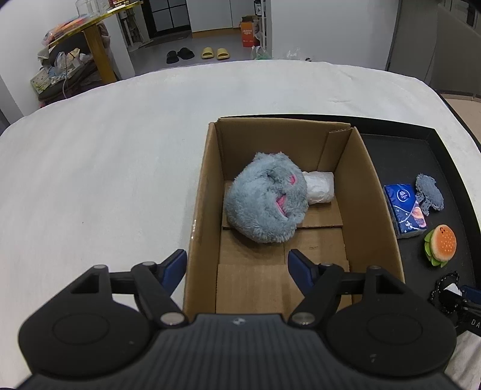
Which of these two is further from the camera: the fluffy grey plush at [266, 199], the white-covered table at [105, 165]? the white-covered table
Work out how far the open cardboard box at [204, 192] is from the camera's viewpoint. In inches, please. about 6.8 in
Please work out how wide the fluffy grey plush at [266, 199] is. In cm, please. about 7.3 cm
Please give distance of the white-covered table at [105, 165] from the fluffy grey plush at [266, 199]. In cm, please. about 31.5 cm
